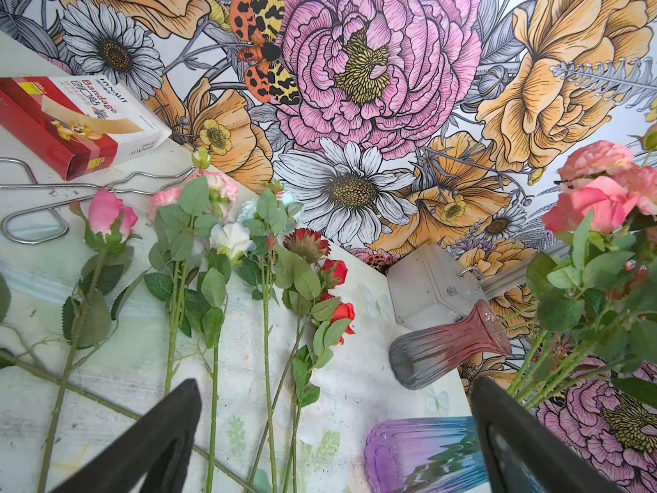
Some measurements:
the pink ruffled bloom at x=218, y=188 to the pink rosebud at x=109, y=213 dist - 5.4 inches
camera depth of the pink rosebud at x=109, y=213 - 12.4 inches
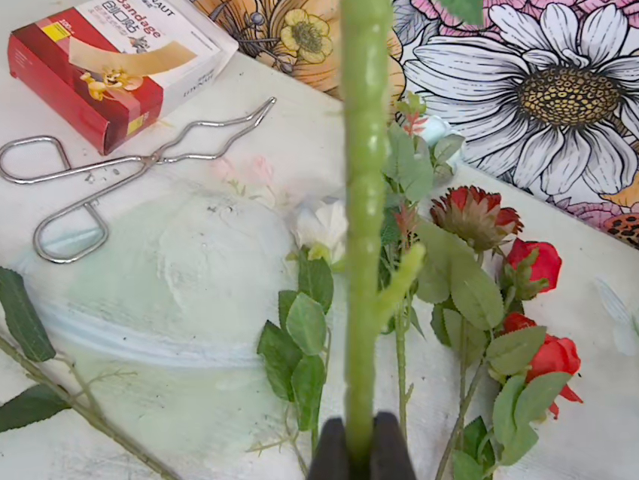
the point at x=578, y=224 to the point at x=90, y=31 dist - 22.7 inches
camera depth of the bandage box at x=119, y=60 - 16.4 inches
